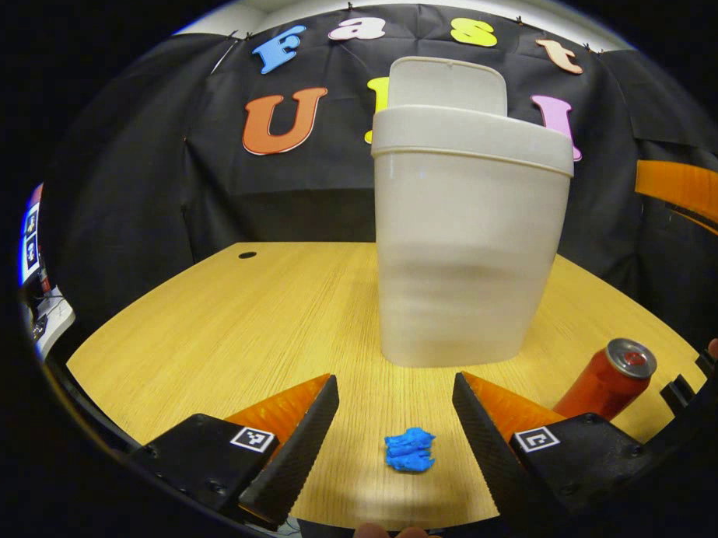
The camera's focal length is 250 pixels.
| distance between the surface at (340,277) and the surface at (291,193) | 15.6 inches |
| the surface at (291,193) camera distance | 28.2 inches |
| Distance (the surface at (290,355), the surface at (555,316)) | 15.7 inches |
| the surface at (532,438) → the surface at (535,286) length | 7.4 inches |
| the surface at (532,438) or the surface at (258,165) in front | The surface at (532,438) |
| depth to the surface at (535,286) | 7.6 inches |
